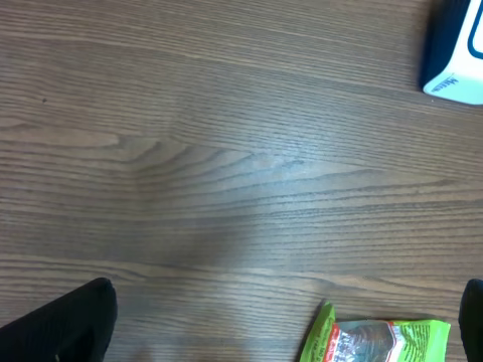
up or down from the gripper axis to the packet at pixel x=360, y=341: Down
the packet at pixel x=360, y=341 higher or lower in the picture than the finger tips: Lower
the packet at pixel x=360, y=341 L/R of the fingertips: Right
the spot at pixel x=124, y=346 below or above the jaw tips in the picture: Below
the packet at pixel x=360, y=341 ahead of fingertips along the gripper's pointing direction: 17.6 cm
